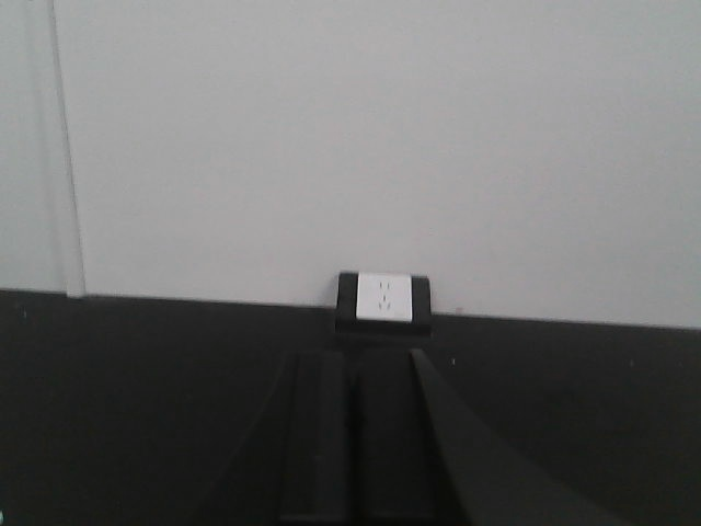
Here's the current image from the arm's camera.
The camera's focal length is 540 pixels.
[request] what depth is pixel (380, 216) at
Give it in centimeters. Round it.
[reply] 85
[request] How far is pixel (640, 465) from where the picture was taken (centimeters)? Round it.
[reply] 58
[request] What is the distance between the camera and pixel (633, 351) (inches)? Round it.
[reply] 32
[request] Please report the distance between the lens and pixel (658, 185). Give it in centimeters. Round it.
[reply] 82
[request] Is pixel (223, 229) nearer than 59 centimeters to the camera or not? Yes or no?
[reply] no
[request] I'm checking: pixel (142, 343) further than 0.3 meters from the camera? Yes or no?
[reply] yes
